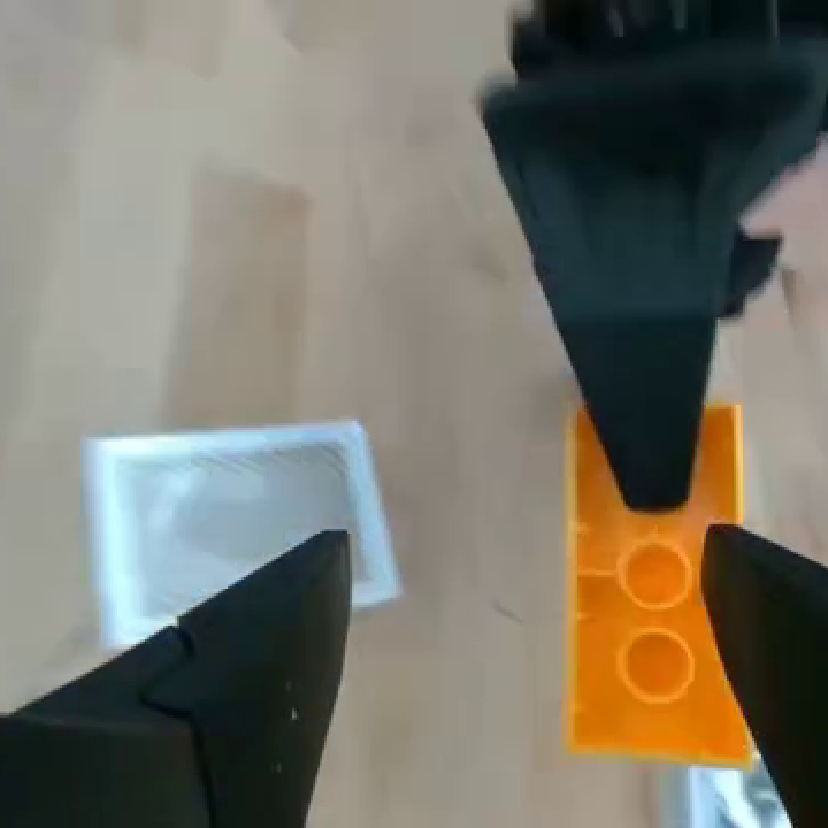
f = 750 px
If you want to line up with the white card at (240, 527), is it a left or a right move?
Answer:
left
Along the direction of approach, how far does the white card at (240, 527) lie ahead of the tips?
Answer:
4.6 inches
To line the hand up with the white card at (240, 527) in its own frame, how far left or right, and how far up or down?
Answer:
left by 3.1 inches and down by 2.3 inches
